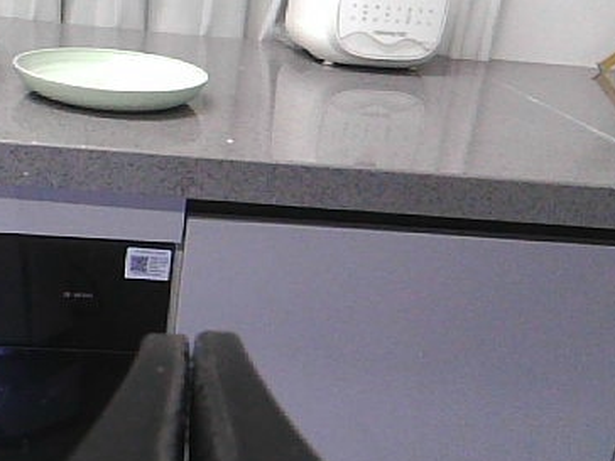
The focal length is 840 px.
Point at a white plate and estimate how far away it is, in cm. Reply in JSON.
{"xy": [173, 86], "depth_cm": 86.4}
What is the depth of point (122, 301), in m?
0.792
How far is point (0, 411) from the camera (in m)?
0.816
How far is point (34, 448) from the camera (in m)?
0.838
